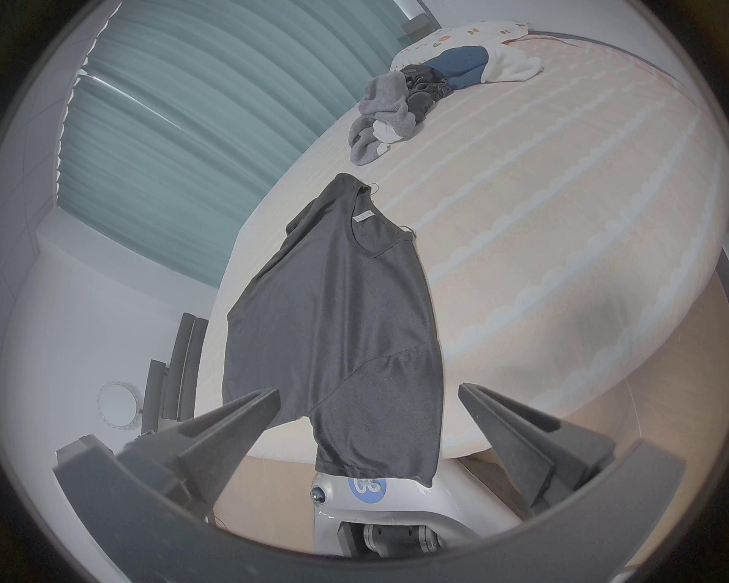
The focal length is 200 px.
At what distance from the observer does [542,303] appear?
0.125 meters

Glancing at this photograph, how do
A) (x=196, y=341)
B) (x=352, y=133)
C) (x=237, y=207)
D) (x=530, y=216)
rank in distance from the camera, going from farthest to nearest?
(x=196, y=341) > (x=237, y=207) > (x=352, y=133) > (x=530, y=216)

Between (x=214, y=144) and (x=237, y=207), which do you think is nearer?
(x=214, y=144)

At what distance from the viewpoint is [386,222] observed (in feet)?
0.918

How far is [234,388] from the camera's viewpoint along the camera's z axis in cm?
39.6

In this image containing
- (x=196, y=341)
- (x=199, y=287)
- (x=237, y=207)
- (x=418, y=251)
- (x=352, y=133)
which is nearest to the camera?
(x=418, y=251)

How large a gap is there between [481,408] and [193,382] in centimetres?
253.2

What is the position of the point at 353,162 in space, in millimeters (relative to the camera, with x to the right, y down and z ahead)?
(-25, -312, 421)

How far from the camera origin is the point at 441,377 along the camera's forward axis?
15.7cm

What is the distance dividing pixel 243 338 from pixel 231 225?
1734mm

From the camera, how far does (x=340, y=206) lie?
37.5 centimetres

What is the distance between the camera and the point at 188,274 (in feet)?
6.452

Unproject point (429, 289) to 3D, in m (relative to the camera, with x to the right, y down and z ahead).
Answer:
(0.069, -0.003, 0.200)

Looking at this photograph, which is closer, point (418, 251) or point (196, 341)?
point (418, 251)

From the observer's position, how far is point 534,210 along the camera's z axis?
15.0 cm

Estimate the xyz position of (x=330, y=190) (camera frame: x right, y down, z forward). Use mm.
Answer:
(-72, -217, 389)

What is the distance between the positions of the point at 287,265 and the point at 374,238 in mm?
246

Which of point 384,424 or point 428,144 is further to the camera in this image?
point 428,144

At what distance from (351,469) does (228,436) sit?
0.645 feet

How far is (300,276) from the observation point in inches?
14.53

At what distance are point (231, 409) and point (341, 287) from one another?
228 mm

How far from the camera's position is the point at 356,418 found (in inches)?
7.28

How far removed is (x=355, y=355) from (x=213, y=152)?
6.103 feet
